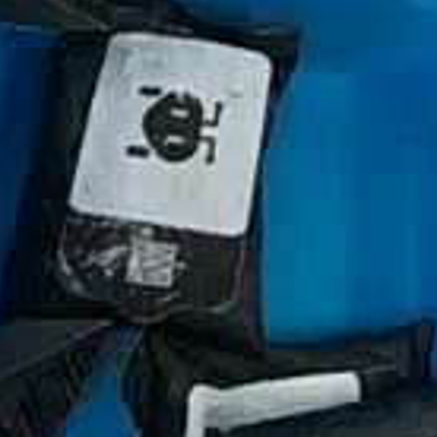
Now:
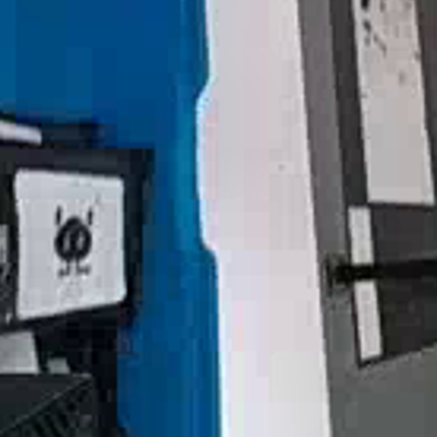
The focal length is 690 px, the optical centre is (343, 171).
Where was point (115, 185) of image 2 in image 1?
out of view
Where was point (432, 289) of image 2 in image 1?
out of view
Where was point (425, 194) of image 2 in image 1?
out of view
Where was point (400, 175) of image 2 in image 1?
out of view
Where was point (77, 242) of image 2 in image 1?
out of view
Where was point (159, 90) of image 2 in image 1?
out of view
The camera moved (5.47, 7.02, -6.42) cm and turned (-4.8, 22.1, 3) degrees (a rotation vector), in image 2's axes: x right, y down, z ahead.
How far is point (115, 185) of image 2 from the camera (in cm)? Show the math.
Same point in image 1: out of view, so can't triangulate
Depth ≈ 31.4 cm
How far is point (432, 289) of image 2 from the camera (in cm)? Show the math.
Same point in image 1: out of view, so can't triangulate
Depth ≈ 221.3 cm
